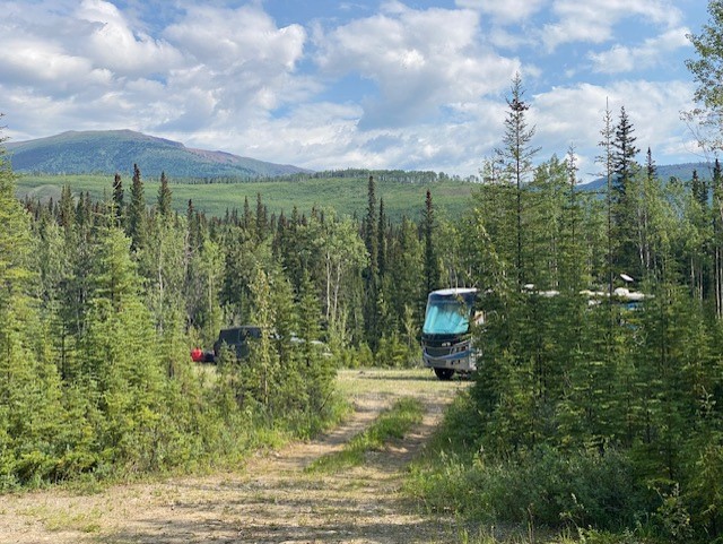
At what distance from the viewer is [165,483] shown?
11211 mm

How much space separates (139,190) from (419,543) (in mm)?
76340

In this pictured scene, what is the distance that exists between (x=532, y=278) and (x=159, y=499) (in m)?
7.95

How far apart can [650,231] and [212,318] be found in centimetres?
3697

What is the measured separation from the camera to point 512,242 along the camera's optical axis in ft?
43.6

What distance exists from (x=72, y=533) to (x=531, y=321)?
333 inches

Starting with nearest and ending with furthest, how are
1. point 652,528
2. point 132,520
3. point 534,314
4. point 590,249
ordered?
1. point 652,528
2. point 132,520
3. point 534,314
4. point 590,249

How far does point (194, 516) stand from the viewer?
8.94 metres

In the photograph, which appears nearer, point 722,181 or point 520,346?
point 520,346

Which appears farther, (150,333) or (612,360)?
(150,333)

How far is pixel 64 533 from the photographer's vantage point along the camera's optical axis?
8.27 meters

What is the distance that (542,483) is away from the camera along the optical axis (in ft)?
27.1

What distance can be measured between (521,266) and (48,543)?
9516 mm

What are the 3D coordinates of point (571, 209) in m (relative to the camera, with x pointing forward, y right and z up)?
(14.85, 4.97, 1.47)

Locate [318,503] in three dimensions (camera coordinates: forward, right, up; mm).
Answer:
(9602, -666, -3548)

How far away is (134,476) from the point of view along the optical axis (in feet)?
37.6

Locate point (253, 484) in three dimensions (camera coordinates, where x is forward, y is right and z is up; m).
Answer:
(11.20, -1.93, -3.80)

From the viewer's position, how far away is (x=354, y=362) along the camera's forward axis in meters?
39.5

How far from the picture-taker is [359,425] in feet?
55.3

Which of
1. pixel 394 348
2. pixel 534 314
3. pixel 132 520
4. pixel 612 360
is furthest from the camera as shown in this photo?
pixel 394 348

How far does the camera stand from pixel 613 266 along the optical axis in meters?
12.6

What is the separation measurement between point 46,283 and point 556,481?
72373 mm

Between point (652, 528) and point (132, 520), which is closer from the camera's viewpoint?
point (652, 528)
